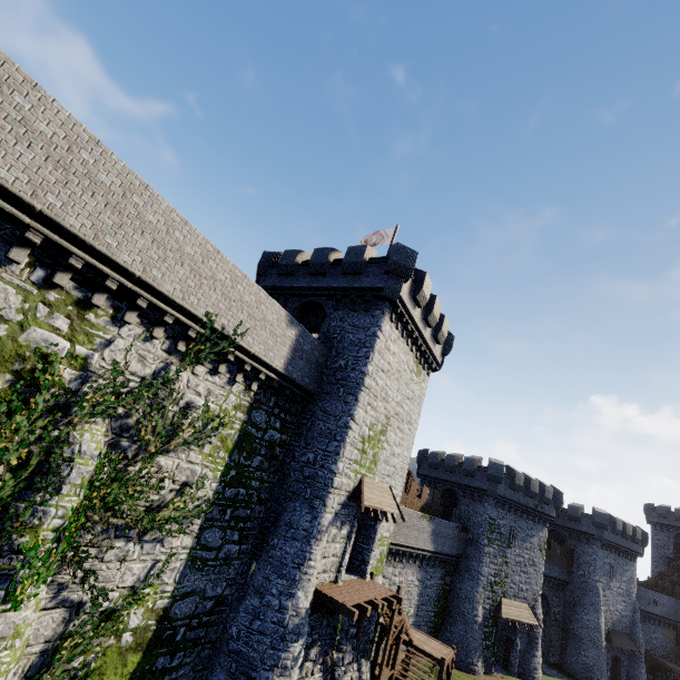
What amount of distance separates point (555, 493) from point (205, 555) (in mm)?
38789

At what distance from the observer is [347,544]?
17.6 meters

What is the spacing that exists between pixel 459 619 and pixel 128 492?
3240 cm

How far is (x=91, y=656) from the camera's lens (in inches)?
429

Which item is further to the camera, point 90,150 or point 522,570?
point 522,570

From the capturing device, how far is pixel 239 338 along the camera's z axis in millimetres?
14083

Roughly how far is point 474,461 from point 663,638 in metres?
41.3

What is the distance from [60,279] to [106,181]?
2912 millimetres

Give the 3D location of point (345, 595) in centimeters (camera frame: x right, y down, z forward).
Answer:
(24, 1128, 1575)

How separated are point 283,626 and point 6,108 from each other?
1808cm

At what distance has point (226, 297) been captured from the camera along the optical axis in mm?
13356

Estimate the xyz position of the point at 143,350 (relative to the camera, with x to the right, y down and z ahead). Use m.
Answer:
(-6.31, 0.32, 11.39)

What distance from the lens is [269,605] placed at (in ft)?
46.6

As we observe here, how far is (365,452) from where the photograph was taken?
1871 centimetres

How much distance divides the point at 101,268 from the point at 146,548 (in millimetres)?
9298

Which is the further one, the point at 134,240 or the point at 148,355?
the point at 148,355

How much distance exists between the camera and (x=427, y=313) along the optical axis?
23.0 m

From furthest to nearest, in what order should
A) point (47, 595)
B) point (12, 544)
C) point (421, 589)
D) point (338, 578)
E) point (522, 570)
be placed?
point (522, 570), point (421, 589), point (338, 578), point (47, 595), point (12, 544)

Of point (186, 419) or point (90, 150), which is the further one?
point (186, 419)

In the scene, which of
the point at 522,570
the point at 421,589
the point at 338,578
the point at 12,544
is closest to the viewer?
the point at 12,544

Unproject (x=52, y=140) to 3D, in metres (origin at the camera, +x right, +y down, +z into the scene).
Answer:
(-6.97, -4.83, 8.59)

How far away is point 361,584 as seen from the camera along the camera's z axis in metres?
18.3

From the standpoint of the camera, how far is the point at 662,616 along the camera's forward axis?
47.7 m
